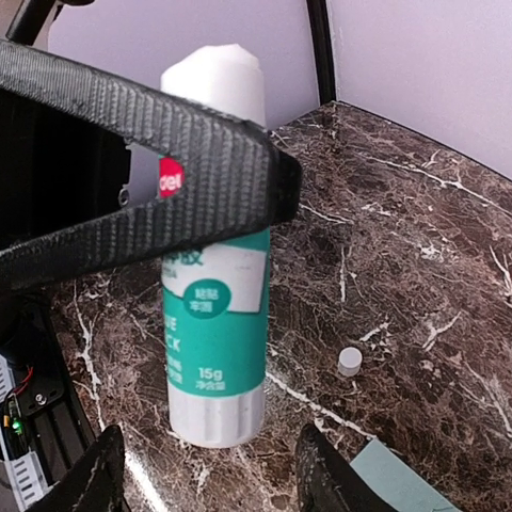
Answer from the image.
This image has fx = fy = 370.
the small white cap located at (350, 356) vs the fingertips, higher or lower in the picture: Higher.
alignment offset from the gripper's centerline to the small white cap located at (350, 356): 139mm right, 147mm down.
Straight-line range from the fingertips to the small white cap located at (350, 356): 284mm.
